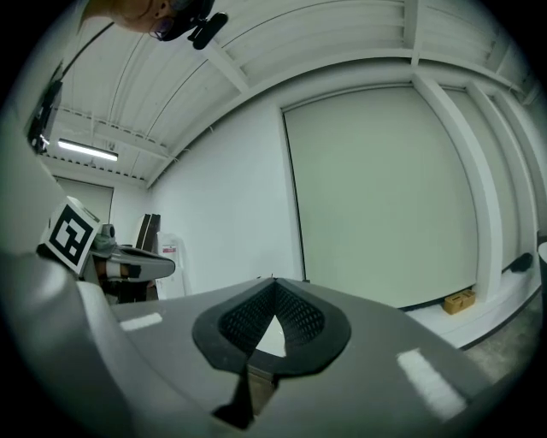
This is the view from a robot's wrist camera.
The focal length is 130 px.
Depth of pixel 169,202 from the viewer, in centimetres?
176.1

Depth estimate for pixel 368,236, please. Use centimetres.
77.4

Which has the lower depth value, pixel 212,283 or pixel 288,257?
pixel 288,257

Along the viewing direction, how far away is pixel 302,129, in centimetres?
105.6

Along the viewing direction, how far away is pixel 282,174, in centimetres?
93.3

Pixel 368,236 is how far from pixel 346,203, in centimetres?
28.2

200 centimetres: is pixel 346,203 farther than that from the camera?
No

